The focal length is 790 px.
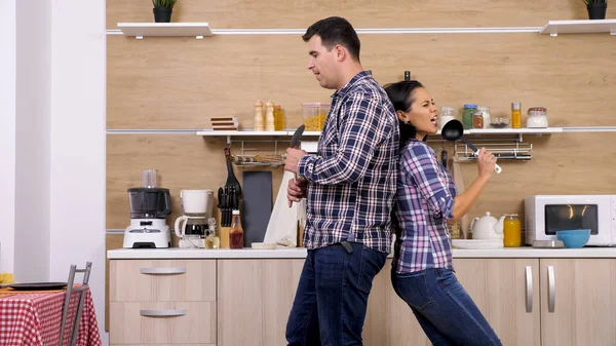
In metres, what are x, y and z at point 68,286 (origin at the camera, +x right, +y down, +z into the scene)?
(-0.75, 0.36, 2.48)

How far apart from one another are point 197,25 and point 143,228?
1.02 metres

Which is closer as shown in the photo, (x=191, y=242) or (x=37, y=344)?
(x=37, y=344)

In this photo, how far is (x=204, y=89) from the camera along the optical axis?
4.05 m

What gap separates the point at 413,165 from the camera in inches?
93.6

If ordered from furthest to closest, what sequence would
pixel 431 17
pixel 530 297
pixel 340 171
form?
pixel 431 17
pixel 530 297
pixel 340 171

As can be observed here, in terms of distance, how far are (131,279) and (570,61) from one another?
7.91ft

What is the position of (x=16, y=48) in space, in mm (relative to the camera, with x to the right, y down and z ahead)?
(-1369, -584, 3719)

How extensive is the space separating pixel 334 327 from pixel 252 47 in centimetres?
208

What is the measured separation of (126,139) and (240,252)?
0.98 m

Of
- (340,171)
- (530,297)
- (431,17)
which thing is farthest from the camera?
(431,17)

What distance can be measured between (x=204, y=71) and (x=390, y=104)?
1866 millimetres

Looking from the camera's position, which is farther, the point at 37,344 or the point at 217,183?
the point at 217,183

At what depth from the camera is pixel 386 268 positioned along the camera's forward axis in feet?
11.5

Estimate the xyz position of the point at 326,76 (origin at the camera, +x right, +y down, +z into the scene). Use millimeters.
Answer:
(60, -304, 2488)

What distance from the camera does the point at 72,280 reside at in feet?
8.17

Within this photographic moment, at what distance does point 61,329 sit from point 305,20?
214 centimetres

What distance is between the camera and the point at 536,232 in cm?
370

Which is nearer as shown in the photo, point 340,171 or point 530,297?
point 340,171

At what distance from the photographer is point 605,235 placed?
144 inches

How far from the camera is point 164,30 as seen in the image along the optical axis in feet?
13.0

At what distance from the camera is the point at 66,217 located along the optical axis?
4.04 metres

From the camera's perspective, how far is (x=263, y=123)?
3943 mm
